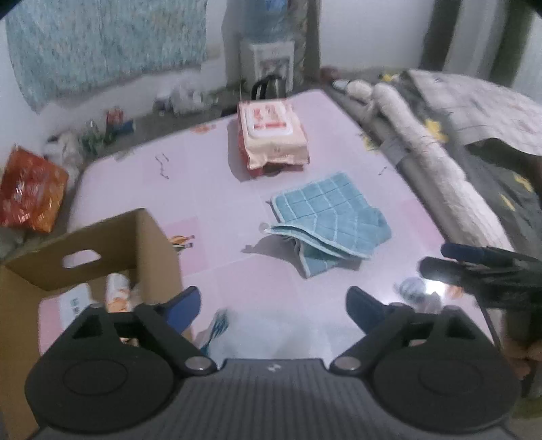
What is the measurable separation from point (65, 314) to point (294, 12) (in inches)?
65.72

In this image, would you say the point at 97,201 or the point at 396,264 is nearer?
the point at 396,264

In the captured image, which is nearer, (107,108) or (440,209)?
(440,209)

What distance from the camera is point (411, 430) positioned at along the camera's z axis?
0.110ft

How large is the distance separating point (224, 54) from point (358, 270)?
1604 millimetres

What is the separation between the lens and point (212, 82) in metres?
1.461

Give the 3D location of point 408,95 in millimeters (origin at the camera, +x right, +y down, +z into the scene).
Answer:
(304, -309, 465)

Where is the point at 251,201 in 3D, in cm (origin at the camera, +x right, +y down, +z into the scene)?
(-3.8, -4.7, 40.6)

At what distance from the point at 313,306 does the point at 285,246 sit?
0.094m

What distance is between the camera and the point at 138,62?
1110mm

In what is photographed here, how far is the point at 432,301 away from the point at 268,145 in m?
0.353

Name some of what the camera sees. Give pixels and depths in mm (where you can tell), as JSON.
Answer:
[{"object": "water dispenser", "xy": [271, 51]}, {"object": "folded light-blue checked cloth", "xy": [330, 222], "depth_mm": 364}, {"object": "pink table", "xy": [210, 190], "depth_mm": 422}, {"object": "orange-red snack bag", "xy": [30, 193]}, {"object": "open cardboard box", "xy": [91, 257], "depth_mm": 315}]

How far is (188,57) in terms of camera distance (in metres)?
1.237

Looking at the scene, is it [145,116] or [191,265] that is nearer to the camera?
[191,265]

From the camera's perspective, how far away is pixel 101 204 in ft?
1.398

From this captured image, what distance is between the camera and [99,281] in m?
0.321

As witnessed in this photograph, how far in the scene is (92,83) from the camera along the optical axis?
1.052m

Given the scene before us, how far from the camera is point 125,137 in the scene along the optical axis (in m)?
1.305
